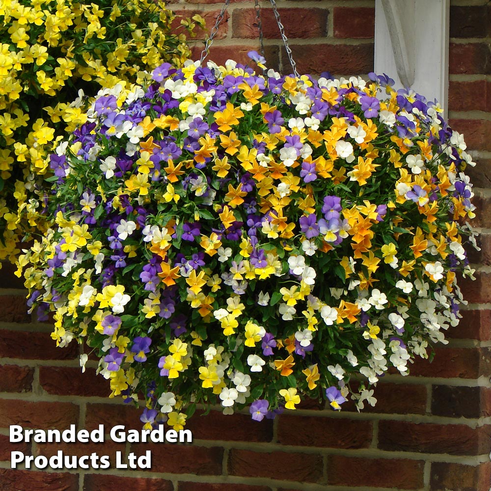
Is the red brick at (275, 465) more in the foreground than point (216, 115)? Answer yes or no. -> No.
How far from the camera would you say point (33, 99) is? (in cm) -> Estimated at 185.7 centimetres.
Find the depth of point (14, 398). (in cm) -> Maybe 222.5 centimetres.
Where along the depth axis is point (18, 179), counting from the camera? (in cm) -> It's 186.8 centimetres away.
